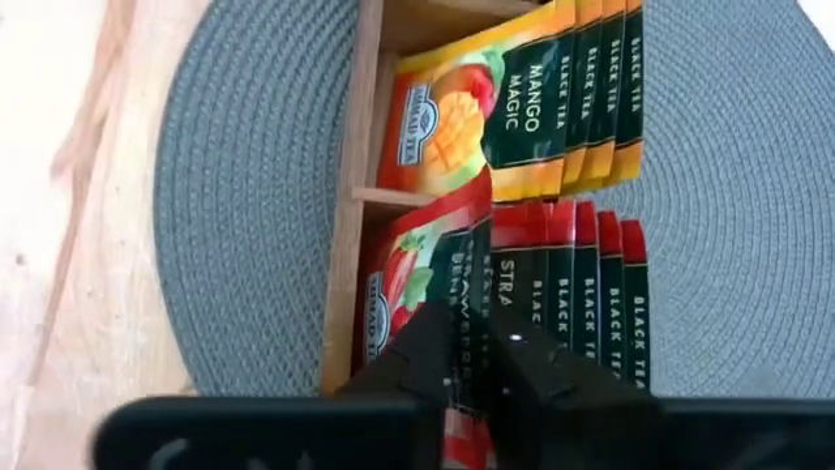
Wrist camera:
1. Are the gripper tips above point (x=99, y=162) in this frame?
No.
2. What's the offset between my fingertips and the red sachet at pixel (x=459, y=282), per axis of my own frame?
I'd say 2 millimeters left, 11 millimeters up and 6 millimeters back.
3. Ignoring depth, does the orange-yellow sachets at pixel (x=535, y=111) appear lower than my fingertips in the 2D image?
No.
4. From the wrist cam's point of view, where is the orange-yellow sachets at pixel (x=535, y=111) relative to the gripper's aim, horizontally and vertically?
21 millimeters right and 47 millimeters up should do it.
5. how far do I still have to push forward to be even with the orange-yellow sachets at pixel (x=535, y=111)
Looks like 30 millimeters.
